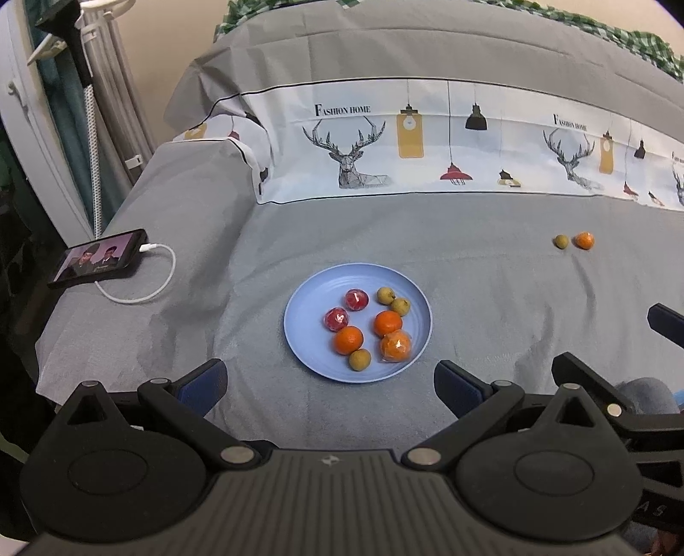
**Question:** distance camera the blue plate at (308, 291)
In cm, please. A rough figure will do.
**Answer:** Looks like 47 centimeters.

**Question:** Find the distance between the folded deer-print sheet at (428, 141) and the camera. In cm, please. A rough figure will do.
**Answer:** Roughly 68 centimeters.

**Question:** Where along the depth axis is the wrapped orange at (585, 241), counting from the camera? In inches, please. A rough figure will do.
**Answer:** Depth: 19 inches.

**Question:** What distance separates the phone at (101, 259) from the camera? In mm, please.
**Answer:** 319 millimeters from the camera.

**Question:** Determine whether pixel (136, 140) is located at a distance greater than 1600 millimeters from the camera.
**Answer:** nope

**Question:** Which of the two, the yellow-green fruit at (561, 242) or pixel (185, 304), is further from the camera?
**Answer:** The farther one is the yellow-green fruit at (561, 242).

